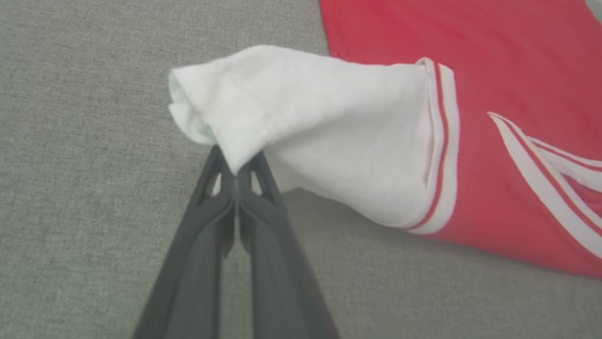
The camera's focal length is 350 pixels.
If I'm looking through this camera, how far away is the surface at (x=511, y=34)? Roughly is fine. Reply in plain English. The depth is 31 cm.
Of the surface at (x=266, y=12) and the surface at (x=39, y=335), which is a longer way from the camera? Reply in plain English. The surface at (x=266, y=12) is further away.
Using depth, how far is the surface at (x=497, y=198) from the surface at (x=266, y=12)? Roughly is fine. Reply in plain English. Best guess: 18 cm.
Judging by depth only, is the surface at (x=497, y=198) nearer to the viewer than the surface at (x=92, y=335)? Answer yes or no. no
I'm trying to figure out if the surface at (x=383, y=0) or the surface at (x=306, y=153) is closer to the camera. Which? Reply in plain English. That would be the surface at (x=306, y=153).
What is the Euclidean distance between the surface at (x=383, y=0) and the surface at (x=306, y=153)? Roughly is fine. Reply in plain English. 22 cm or so.
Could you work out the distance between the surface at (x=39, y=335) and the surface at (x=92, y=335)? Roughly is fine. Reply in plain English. The distance is about 2 cm.
